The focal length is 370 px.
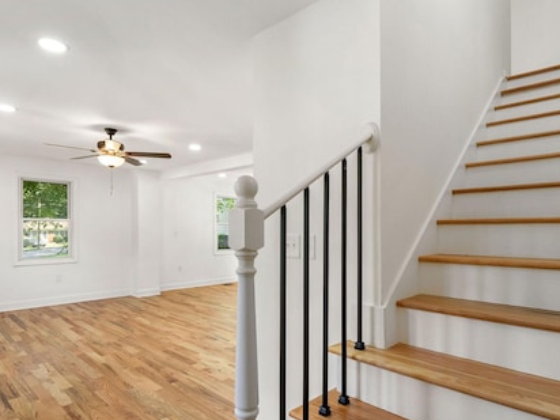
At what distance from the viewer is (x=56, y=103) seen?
11.7 feet

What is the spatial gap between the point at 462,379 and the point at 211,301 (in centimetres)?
582

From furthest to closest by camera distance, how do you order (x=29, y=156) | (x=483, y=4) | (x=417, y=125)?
(x=29, y=156) > (x=483, y=4) > (x=417, y=125)

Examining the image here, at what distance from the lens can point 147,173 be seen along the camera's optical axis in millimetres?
7348

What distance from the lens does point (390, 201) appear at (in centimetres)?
171

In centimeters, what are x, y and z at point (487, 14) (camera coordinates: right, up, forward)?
(170, 159, 316)

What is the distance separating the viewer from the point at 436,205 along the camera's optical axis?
2054 millimetres

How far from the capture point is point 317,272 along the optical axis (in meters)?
1.84

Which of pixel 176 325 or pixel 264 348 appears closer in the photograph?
pixel 264 348

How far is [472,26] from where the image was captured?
2768 millimetres

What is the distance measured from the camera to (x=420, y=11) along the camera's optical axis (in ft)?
6.73

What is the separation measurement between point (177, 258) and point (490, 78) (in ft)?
21.8

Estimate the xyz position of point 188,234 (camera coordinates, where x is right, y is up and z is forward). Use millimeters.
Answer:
(-2016, -569, 8185)

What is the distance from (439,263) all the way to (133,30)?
2.16 meters

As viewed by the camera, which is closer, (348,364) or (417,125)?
(348,364)

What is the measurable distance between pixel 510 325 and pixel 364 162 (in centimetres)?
87

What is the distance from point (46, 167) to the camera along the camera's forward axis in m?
6.35

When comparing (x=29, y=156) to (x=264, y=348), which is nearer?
(x=264, y=348)

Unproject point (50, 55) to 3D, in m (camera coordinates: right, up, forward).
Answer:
(-1.53, 1.02, 2.58)

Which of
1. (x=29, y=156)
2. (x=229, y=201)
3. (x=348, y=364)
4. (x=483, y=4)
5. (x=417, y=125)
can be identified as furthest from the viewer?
(x=229, y=201)

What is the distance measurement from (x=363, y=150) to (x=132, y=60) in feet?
6.17

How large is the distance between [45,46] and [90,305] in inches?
194

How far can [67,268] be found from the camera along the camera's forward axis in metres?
6.47
